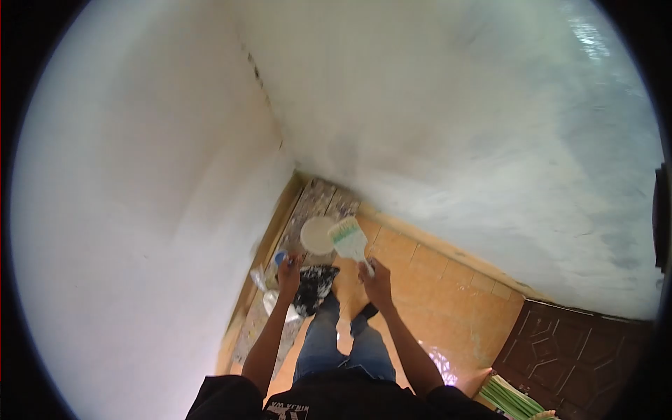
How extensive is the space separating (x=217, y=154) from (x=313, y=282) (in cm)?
64.8

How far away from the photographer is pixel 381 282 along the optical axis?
1.593ft

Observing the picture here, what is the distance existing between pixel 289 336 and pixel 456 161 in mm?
991

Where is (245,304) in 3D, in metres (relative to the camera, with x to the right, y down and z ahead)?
(-0.556, 0.503, 1.099)

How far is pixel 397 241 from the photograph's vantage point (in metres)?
1.450

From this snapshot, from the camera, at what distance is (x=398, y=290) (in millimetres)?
1429

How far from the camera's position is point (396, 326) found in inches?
17.71

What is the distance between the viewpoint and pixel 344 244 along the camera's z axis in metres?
0.482

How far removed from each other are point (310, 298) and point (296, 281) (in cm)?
34.9

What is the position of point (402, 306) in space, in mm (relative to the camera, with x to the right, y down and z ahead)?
(437, 636, 1407)

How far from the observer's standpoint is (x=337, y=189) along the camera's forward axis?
3.158 ft

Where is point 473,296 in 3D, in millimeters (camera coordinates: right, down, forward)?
(1061, 628, 1413)

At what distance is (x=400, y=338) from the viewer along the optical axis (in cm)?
43.5

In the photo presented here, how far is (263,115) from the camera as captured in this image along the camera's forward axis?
1.533 ft

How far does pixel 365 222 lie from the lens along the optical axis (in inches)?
57.56
